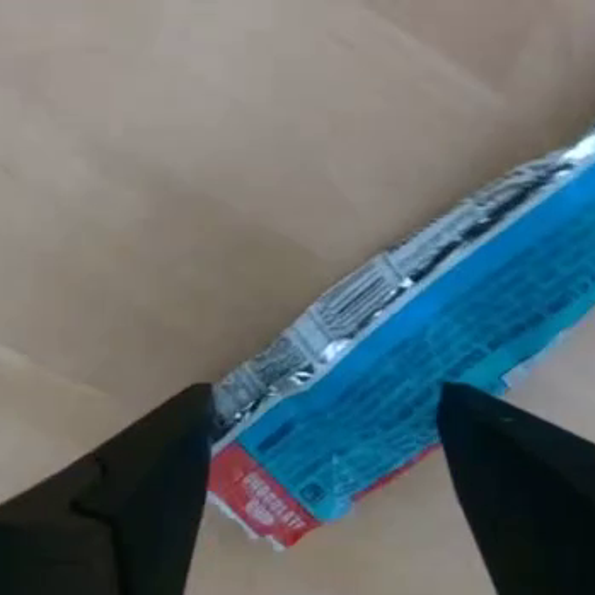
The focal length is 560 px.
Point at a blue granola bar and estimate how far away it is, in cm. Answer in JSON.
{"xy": [529, 280], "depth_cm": 10.3}
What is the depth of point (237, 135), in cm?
11.1
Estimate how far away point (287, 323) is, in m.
0.120
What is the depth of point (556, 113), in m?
0.114
